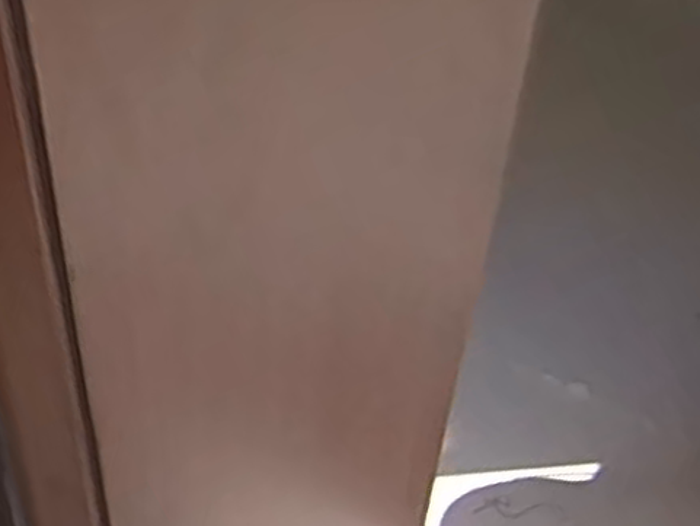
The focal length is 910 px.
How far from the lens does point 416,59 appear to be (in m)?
0.589

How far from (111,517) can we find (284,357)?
162mm

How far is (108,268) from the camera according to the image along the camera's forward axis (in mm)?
393

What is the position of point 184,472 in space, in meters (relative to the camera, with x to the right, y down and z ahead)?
(-0.097, 0.125, 0.531)

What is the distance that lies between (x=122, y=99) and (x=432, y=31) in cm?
27.6

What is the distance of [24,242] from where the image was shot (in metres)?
0.362

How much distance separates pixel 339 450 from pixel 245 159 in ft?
1.237

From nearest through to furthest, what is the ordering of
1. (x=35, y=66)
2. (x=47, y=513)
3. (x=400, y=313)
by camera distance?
(x=35, y=66)
(x=47, y=513)
(x=400, y=313)

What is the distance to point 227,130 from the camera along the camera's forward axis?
1.425ft

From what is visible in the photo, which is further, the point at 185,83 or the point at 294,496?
the point at 294,496

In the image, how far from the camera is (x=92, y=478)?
446mm

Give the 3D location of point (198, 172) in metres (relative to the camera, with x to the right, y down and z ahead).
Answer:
(-0.070, -0.042, 0.425)

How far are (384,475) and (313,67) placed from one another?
49.7 centimetres

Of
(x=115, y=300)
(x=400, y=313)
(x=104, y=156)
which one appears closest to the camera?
(x=104, y=156)

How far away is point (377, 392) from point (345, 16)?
35.9cm

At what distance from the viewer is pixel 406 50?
0.576m

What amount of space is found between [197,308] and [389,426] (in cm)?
38.5

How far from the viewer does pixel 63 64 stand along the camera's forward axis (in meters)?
0.327

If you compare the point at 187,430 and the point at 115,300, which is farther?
the point at 187,430

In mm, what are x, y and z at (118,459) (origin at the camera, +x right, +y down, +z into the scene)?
(-119, 102, 457)

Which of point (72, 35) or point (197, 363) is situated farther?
point (197, 363)

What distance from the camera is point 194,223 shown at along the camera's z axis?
0.437 meters

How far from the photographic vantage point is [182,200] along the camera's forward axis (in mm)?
424
